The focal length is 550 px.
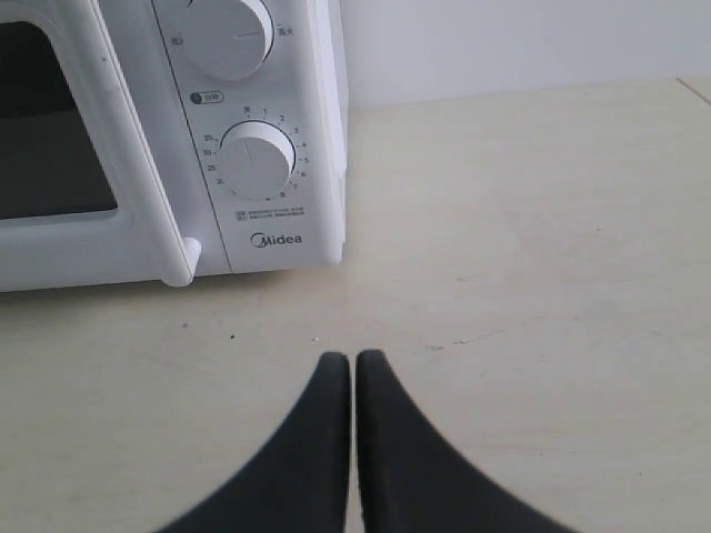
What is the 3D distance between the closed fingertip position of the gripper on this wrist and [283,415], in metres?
0.208

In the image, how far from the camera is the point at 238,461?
0.293 m

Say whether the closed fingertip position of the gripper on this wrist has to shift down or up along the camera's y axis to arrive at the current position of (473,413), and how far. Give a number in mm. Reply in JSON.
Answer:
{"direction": "down", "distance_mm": 62}

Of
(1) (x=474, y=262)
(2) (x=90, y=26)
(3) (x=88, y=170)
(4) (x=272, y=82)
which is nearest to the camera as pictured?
(2) (x=90, y=26)

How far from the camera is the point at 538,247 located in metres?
0.413

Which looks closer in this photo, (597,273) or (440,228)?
(597,273)

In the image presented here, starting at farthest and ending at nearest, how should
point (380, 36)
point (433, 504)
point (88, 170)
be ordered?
point (380, 36) → point (88, 170) → point (433, 504)

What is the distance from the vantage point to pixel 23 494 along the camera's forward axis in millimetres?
290

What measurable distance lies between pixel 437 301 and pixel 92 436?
0.743 feet

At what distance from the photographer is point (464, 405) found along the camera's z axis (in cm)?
30.7

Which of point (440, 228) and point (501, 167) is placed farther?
point (501, 167)

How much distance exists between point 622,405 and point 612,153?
29.2 centimetres

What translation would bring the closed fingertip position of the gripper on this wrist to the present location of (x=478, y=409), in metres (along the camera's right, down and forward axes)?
(0.070, 0.060, 0.184)

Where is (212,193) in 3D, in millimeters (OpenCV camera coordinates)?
(-90, -31, 349)

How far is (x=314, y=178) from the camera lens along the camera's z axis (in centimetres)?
34.4

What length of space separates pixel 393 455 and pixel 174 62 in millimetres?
278

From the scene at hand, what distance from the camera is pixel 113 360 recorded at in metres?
0.362

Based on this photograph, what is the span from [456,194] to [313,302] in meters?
0.174

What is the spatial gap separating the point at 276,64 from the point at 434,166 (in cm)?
26.0

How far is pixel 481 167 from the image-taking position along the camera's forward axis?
51.8 centimetres

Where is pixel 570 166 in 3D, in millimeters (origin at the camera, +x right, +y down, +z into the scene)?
(198, -70, 502)

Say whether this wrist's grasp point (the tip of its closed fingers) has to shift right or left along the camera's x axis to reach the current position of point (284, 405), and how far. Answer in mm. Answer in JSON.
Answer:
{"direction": "left", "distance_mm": 39}

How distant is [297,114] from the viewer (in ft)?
1.041

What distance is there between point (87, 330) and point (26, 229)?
0.084m

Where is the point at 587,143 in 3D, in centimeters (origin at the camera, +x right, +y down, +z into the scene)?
(22.6, -9.6, 53.4)

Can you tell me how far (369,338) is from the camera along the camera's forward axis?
1.165 feet

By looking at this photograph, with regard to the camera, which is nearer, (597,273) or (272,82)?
(272,82)
